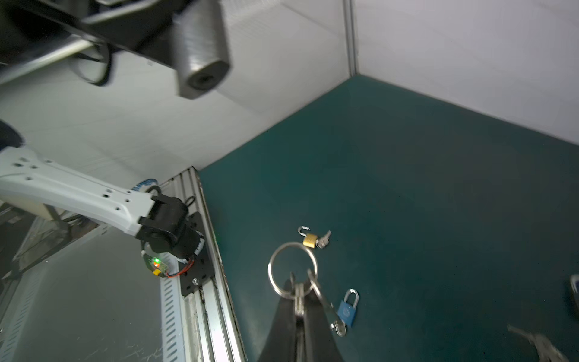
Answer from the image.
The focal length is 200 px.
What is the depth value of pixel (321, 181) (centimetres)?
Approx. 51.9 centimetres

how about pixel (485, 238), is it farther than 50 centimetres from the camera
No

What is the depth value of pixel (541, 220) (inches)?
Approx. 13.3 inches

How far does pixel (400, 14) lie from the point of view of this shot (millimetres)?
Approx. 585 millimetres

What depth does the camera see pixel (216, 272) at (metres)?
Approx. 0.436 metres

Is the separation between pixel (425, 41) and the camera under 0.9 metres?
Yes

